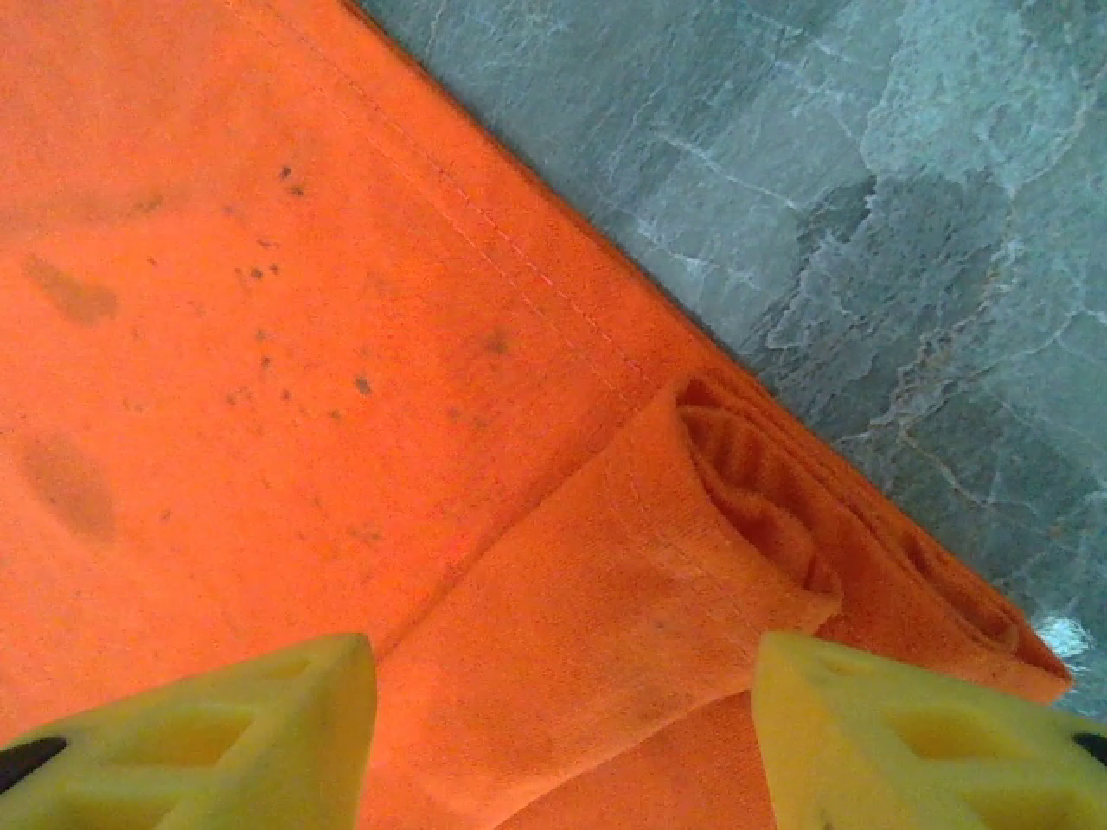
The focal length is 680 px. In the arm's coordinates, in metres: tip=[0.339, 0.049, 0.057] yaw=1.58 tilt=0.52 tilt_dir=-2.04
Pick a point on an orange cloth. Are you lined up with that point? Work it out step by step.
Orange cloth: at (606, 623)
Going straight down, the gripper lands at: (627, 589)
Error right in the image ≈ -0.004 m
Error up in the image ≈ -0.009 m
Image right, in the arm's axes = (cos(yaw), sin(yaw)) = (cos(1.58), sin(1.58)) = (-0.009, 1.000)
Image up, in the arm's axes = (-sin(yaw), cos(yaw)) = (-1.000, -0.009)
Move = error right × image right + error up × image up = -0.004 × (-0.009, 1.000) + (-0.009) × (-1.000, -0.009) = (0.009, -0.004) m
Goal = tip + move = (0.339, 0.049) + (0.009, -0.004) = (0.348, 0.045) m
Length of the move = √(0.009² + (-0.004)²) = 0.010 m
Lined up (within 0.02 m)? 0.010 < 0.02, so yes
